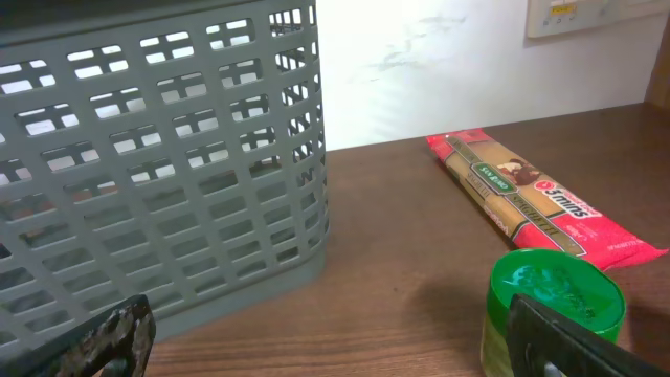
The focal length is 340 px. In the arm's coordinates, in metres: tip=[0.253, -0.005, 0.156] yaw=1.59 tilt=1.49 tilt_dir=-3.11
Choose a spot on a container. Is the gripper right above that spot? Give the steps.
Container: at (545, 273)
Going straight down, the gripper lands: below the picture
Error right in the picture ≈ 0.115 m
Error up in the picture ≈ 0.085 m
Picture right, in the arm's axes = (cos(yaw), sin(yaw)) = (cos(1.59), sin(1.59)) = (-0.019, 1.000)
Picture up, in the arm's axes = (-sin(yaw), cos(yaw)) = (-1.000, -0.019)
Move = error right × picture right + error up × picture up = 0.115 × (-0.019, 1.000) + 0.085 × (-1.000, -0.019) = (-0.087, 0.113) m
Target = tip + move = (0.253, -0.005) + (-0.087, 0.113) = (0.166, 0.108) m
Length of the move = √((-0.087)² + 0.113²) = 0.143 m
Lined up (within 0.02 m)? 0.143 ≥ 0.02, so no
